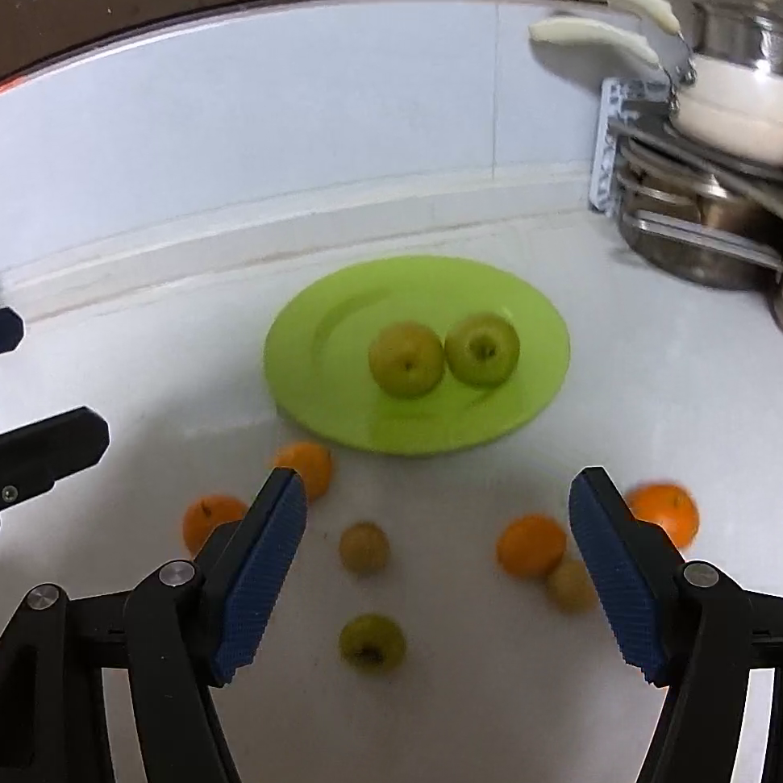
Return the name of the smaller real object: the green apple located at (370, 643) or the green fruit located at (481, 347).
green apple
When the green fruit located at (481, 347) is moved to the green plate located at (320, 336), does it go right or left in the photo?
left
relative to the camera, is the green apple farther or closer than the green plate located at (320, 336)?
closer
